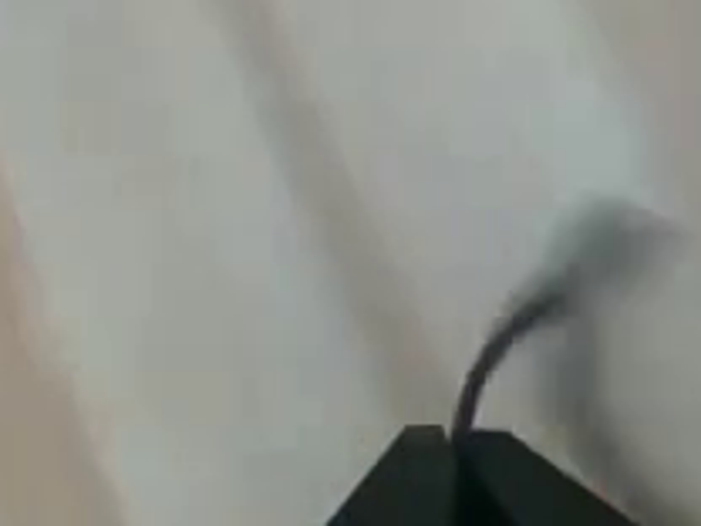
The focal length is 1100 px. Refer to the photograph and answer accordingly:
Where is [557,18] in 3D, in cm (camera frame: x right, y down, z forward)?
(2.9, -3.4, 15.1)

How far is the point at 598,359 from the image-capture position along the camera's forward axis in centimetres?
14.5

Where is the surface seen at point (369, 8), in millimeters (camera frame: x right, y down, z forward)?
(3, -37, 158)

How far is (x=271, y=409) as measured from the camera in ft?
0.514

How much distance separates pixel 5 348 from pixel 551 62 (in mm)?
92

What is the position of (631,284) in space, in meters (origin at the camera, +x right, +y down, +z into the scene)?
(0.037, 0.003, 0.145)

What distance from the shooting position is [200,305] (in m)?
0.161

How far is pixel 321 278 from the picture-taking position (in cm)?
15.6

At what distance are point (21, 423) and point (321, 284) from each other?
52 millimetres

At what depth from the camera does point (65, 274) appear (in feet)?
0.548

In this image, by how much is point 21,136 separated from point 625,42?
0.092 m

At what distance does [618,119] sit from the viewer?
0.485ft

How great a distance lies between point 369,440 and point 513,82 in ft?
0.176

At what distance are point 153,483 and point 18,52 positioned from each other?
0.232ft

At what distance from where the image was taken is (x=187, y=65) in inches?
6.50

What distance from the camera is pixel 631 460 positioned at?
0.143m

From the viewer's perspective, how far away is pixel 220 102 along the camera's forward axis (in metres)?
0.163

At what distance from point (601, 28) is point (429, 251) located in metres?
0.038
